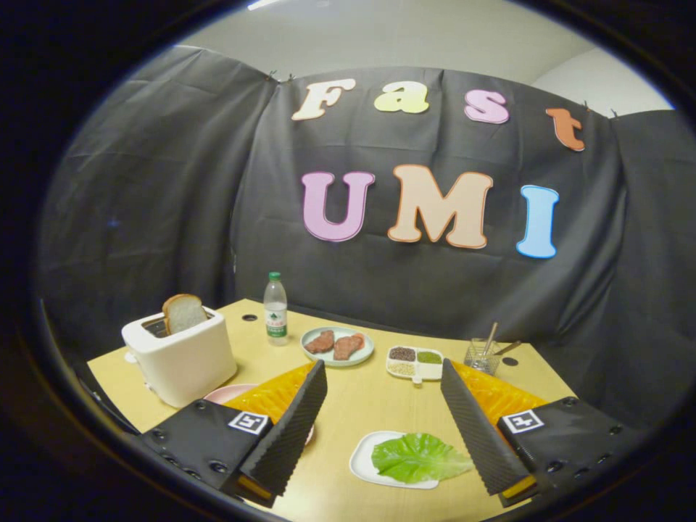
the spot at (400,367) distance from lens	0.53 meters.
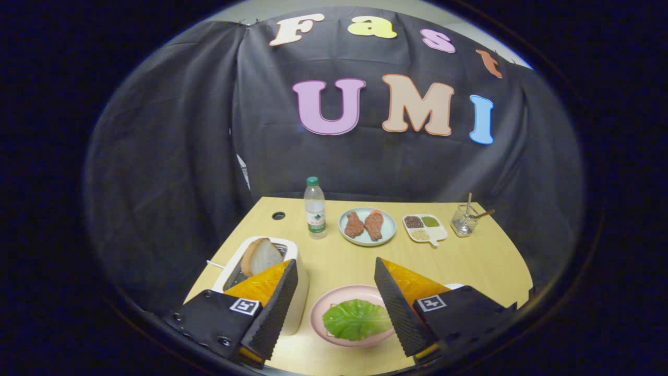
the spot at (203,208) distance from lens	0.61 meters.
